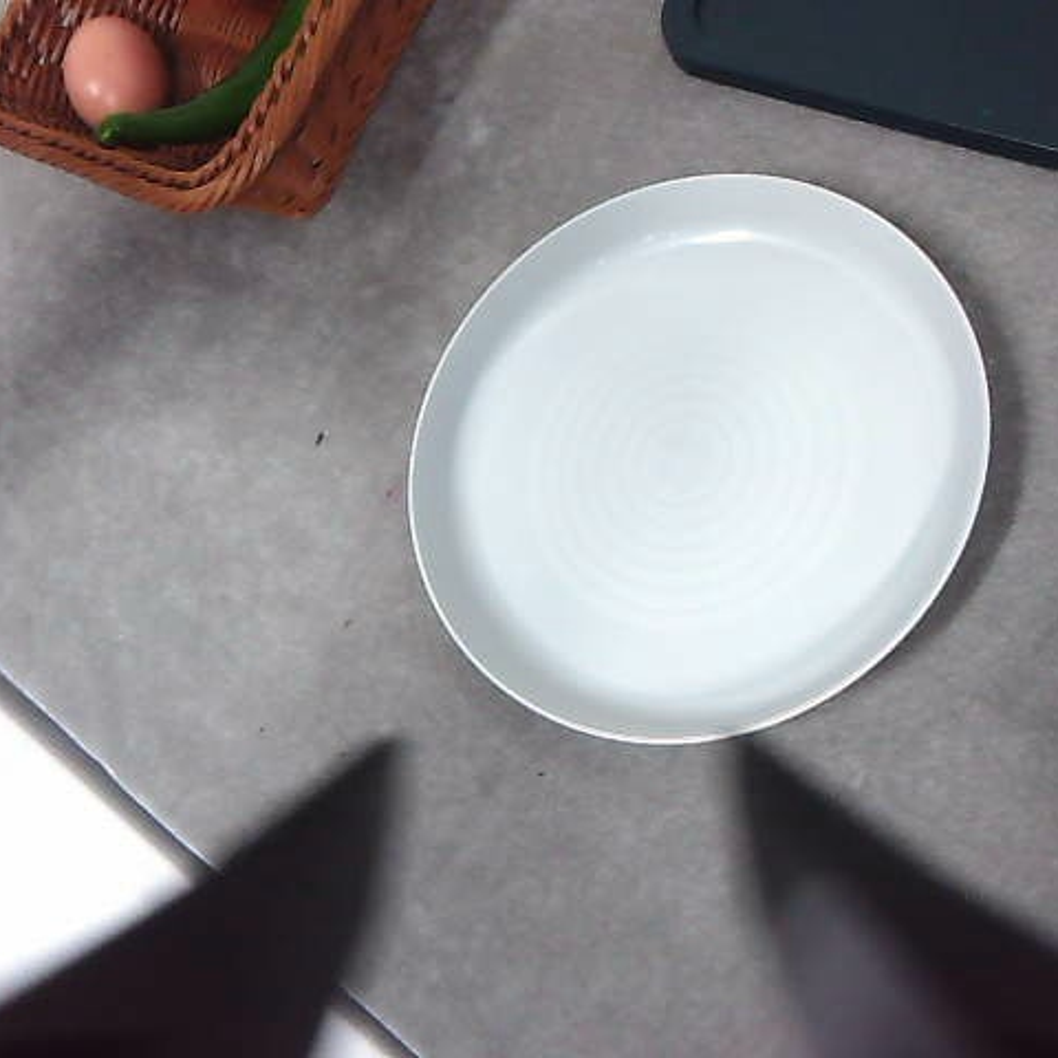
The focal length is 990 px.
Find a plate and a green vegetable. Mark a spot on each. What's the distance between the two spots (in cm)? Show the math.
Plate: at (702, 450), depth ≈ 32.0 cm
Green vegetable: at (217, 111), depth ≈ 38.9 cm
Offset in the image plane ≈ 22.6 cm
Depth offset = 38.9 - 32.0 = 6.9 cm
Straight-line distance = √(offset in the image plane² + depth offset²) = √(22.6² + 6.9²) = 23.6 cm
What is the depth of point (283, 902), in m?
0.083
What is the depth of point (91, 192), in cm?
49.1
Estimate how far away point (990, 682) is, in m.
0.272
